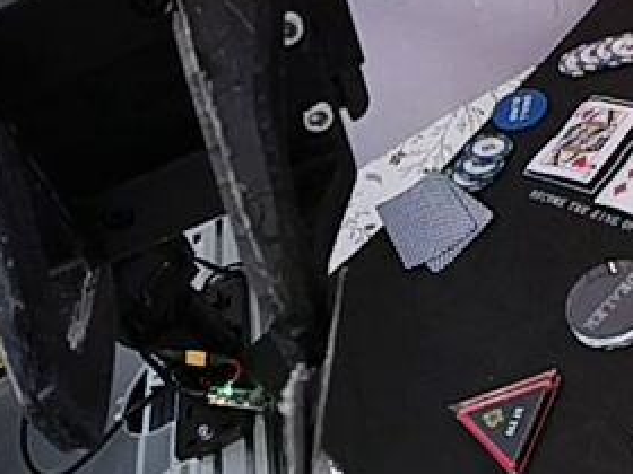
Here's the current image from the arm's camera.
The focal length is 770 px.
Looking at pixel (279, 231) and pixel (625, 432), what sits nearer the lens is pixel (279, 231).
In terms of distance to the camera, between pixel (179, 283) and pixel (408, 152) the larger belongs to pixel (408, 152).
From pixel (408, 405) to pixel (279, 231) it is 39.2 centimeters.
The camera is separated from pixel (597, 461) by 37.1 centimeters.
Looking at pixel (408, 405) and pixel (618, 366), the one further back is pixel (408, 405).
Between pixel (625, 432) and pixel (597, 461), the distance is 2.1 centimeters.
